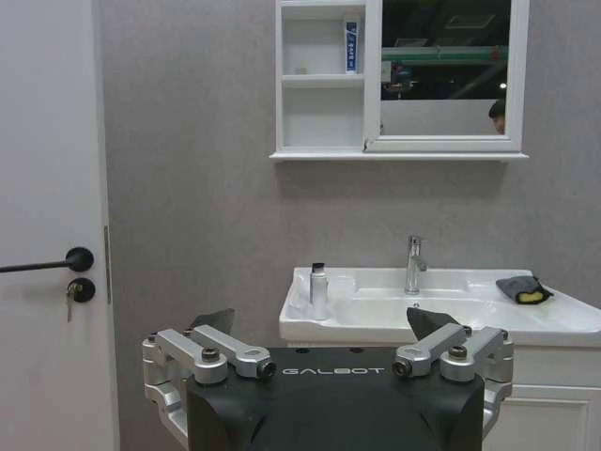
1. Is it the point at (81, 102) or the point at (120, 132) that's farther from the camera? Answer in a sentence.
The point at (120, 132) is further away.
2. Where along the depth axis is the point at (501, 228), counting from the camera? No need to be exact. Answer in a sentence.
The camera is 124 cm from the point at (501, 228).
3. Depth of the point at (401, 147) from the viewer? No need to be exact. Tell me briefly.
Estimated at 112 cm.
4. Report the depth value at the point at (44, 174). No need to be exact. Answer in a sentence.
I'd estimate 73 cm.
5. Between the point at (81, 102) and the point at (430, 151), what's the distance? No need to be exact. Tell me briefly.
Straight line: 92 cm.
